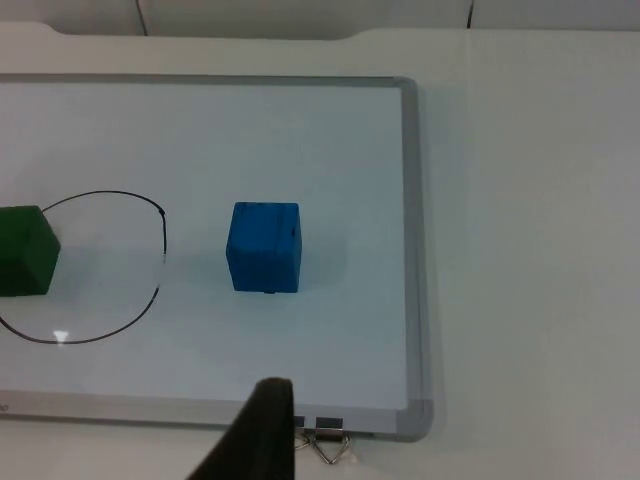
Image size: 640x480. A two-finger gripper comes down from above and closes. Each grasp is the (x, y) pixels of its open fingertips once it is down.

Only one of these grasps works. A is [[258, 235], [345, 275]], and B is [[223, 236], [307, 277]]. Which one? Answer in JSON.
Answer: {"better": "B", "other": "finger_hits_object"}

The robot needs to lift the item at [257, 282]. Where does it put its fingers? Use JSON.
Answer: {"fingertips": [[221, 250], [313, 254]]}

